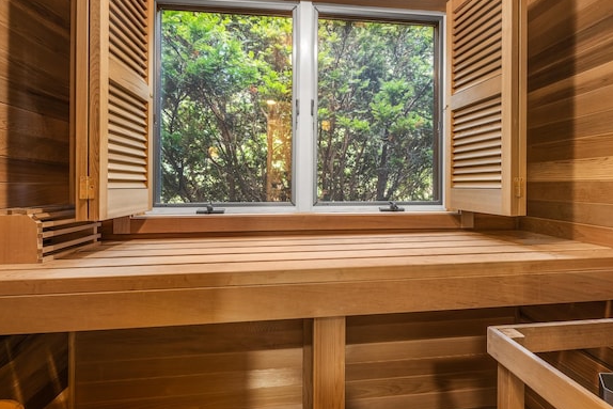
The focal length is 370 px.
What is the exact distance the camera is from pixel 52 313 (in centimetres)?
105

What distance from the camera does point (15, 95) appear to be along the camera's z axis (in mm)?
1363

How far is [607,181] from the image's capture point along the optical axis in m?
1.41

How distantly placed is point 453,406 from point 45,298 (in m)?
1.77

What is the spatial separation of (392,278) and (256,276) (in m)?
0.43

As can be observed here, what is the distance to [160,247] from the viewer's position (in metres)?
1.53

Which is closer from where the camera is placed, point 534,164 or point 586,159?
point 586,159

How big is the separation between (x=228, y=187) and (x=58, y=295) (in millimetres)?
1005

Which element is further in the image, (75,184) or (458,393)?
(458,393)

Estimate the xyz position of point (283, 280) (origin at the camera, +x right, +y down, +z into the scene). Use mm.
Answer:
(-69, 230, 1137)

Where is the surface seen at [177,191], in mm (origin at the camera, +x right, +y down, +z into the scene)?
(-654, -65, 1930)

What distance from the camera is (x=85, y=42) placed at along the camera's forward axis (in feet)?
3.88

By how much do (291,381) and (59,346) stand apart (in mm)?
998

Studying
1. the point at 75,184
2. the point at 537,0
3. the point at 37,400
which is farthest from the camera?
the point at 537,0

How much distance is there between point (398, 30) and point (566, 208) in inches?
48.8

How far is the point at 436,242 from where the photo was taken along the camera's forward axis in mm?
1582

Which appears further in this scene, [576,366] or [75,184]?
[576,366]

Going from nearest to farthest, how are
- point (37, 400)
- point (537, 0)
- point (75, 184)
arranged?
point (75, 184) < point (37, 400) < point (537, 0)

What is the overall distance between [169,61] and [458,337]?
2.00 meters

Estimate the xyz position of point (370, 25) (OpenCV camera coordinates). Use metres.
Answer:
(0.35, -0.97, 2.02)

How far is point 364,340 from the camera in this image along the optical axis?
1.74 meters

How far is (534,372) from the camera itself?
0.87m

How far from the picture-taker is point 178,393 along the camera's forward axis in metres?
1.68
